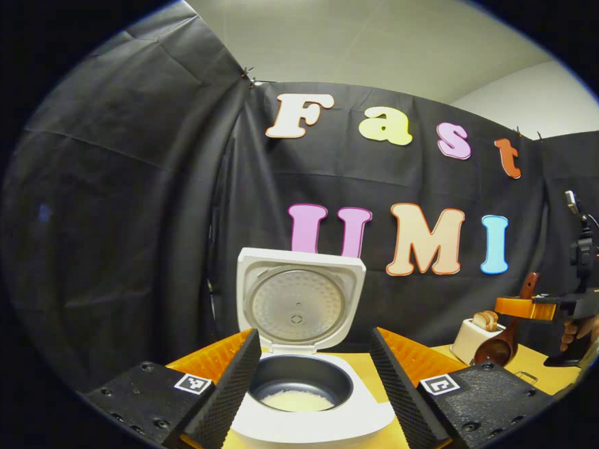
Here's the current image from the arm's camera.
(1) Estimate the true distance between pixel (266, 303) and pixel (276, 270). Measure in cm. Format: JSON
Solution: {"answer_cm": 8.1}
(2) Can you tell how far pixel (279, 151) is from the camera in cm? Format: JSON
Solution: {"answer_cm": 86.6}
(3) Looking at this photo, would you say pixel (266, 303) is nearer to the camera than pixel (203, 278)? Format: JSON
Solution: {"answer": true}
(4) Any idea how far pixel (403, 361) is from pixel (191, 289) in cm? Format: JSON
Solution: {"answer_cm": 72.1}
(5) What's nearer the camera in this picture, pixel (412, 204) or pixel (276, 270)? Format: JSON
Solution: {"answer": "pixel (276, 270)"}
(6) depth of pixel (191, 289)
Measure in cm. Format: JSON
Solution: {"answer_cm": 64.6}
